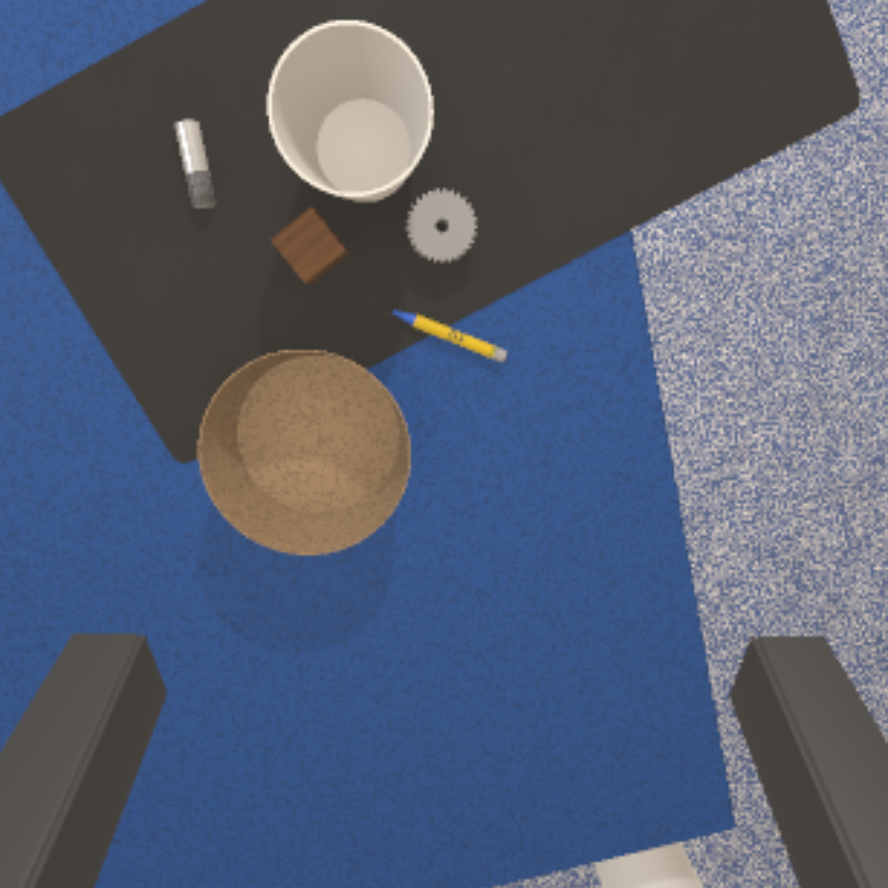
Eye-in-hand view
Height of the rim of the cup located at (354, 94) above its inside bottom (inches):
3.8 inches
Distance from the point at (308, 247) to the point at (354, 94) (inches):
3.9 inches
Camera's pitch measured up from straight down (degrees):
12°
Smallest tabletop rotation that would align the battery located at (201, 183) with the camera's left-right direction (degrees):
81°
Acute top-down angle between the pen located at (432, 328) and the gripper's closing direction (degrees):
22°
